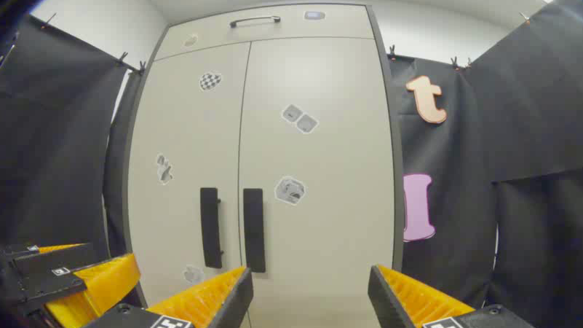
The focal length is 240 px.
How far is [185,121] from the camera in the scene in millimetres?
401

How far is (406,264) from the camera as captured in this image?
83.7cm

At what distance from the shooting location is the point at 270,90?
1.295ft

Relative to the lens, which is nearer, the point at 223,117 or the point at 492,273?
the point at 223,117

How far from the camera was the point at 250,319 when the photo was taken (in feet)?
1.094

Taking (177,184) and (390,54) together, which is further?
(390,54)

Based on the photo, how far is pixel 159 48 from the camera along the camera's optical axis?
45.2cm

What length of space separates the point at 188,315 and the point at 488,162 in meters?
1.241

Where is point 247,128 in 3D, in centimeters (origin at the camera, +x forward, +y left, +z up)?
(38.7, 7.6, 6.8)

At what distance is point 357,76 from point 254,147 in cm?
23.0

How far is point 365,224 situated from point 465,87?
1.143 m

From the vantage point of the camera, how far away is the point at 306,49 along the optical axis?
40.6 cm

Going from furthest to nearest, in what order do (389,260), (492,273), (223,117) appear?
(492,273) > (223,117) > (389,260)

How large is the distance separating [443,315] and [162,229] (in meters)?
0.437

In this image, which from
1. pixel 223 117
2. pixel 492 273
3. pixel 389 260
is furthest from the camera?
pixel 492 273

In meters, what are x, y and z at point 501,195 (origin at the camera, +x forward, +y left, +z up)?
(0.729, -0.953, -0.143)

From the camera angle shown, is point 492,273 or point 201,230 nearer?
point 201,230

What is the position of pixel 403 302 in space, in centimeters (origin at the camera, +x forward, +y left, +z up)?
(9.2, -5.8, -8.3)

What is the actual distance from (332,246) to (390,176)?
155 mm

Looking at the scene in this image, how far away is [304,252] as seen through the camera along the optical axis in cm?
34.2

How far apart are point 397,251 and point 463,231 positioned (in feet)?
2.636

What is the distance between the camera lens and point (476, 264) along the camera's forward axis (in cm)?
75.9

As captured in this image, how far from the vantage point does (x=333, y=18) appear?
1.386ft
